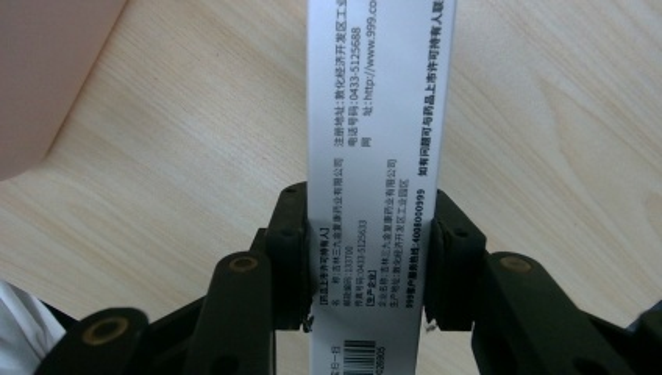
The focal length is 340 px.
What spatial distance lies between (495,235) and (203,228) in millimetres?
155

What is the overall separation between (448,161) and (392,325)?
10.3 cm

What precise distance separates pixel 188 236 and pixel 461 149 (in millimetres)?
149

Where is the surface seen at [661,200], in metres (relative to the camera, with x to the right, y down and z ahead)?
(0.169, 0.007, 0.172)

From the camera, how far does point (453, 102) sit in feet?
0.52

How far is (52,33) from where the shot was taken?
121 millimetres

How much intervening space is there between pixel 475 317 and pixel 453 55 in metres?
0.12

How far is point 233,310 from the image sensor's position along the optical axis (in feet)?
0.19

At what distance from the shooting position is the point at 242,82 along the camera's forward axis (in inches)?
6.22

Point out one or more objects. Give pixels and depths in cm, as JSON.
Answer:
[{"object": "wooden table", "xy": [548, 117], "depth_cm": 16.1}, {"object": "white printed medicine box", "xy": [375, 141], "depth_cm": 7.5}]

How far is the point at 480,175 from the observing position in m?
0.17

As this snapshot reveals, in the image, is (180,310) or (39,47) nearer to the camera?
(180,310)

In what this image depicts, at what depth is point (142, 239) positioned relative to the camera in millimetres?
183

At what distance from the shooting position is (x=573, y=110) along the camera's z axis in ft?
0.53

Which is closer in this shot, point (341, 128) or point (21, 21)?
point (341, 128)

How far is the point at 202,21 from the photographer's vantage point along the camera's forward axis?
150mm

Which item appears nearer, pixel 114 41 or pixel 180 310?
pixel 180 310

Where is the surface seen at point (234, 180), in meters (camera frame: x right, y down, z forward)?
(-0.048, -0.003, 0.172)
